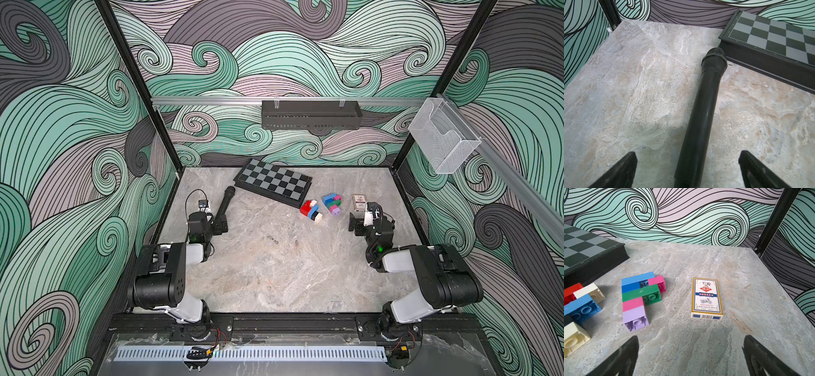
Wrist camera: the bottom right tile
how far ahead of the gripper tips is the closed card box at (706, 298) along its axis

4.3 inches

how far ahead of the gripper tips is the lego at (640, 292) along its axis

4.0 inches

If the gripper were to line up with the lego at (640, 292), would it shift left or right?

Left

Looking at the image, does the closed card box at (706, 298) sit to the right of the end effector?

Yes

